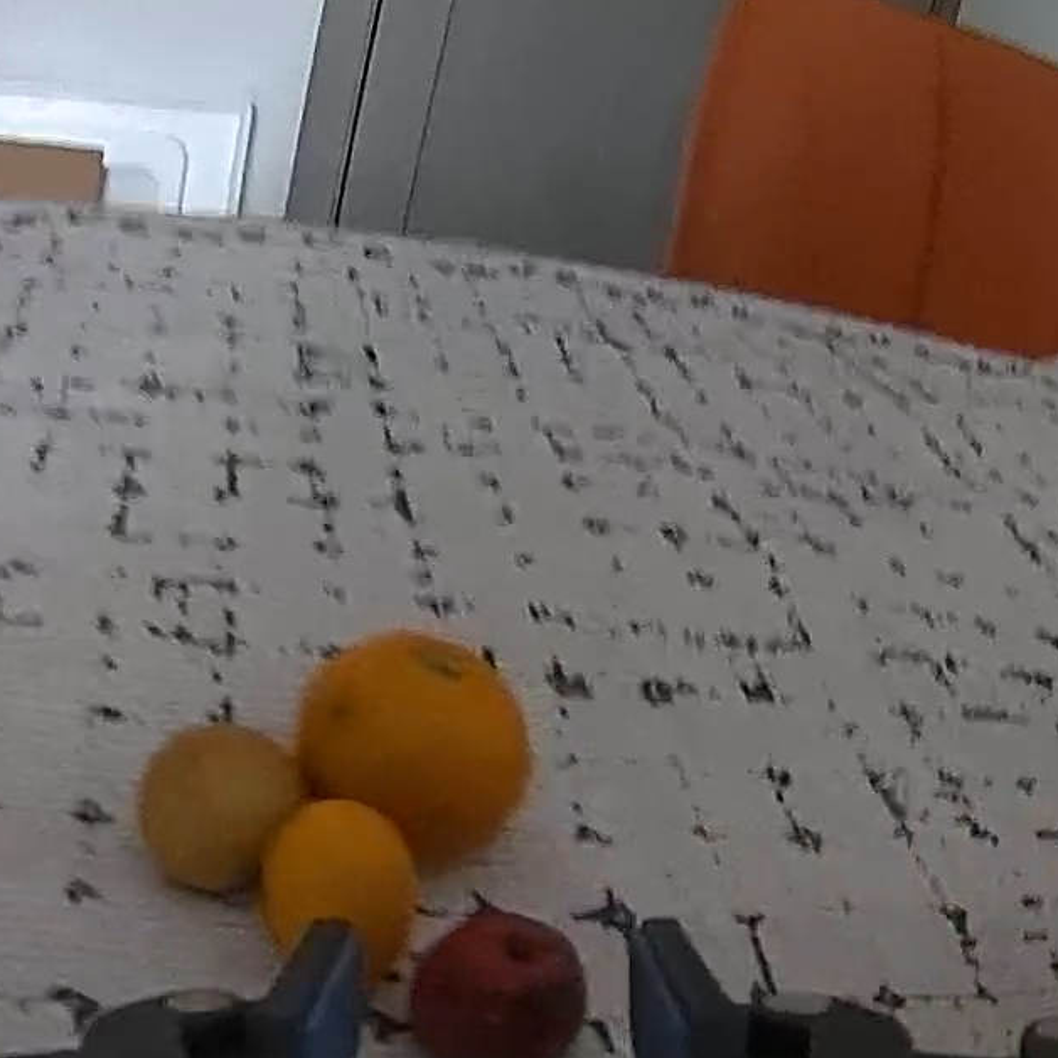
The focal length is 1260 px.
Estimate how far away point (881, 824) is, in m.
0.24
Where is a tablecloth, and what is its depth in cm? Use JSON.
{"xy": [686, 539], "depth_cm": 31.4}
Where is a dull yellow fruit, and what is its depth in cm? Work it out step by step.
Location: (218, 804)
Opposite edges: (167, 881), (253, 730)
Apparent span = √((253 − 167)² + (881 − 730)²) = 174 px
True span ≈ 2.7 cm
Distance = focal length × true span / apparent span = 1260 × 2.7 / 174 = 19.6 cm
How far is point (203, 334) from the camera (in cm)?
36.5
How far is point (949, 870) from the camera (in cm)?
23.4
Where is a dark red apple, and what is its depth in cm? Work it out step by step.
Location: (501, 994)
Opposite edges: (416, 957), (577, 1037)
Apparent span = √((577 − 416)² + (1037 − 957)²) = 180 px
True span ≈ 2.5 cm
Distance = focal length × true span / apparent span = 1260 × 2.5 / 180 = 17.5 cm
